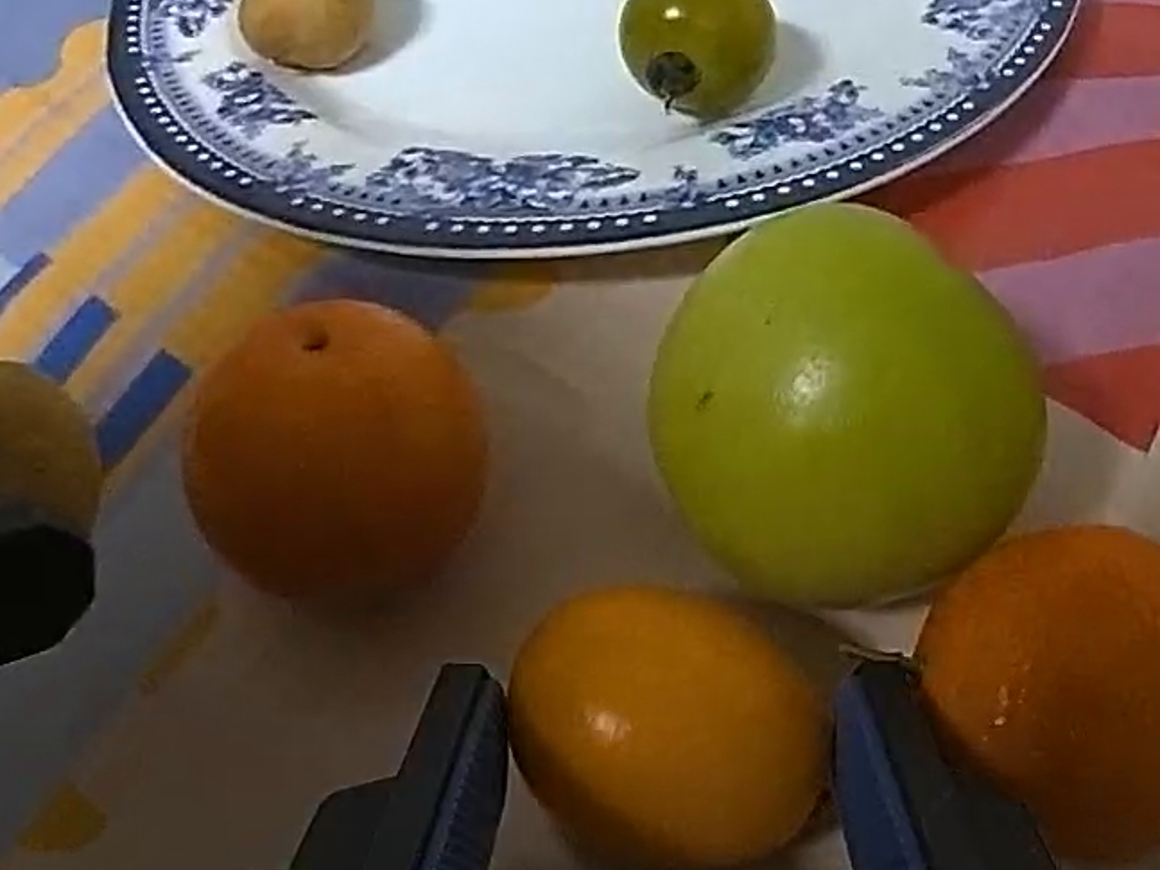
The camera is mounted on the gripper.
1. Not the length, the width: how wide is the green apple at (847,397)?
Around 4.7 centimeters
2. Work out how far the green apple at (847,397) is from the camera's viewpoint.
Around 12.0 centimeters
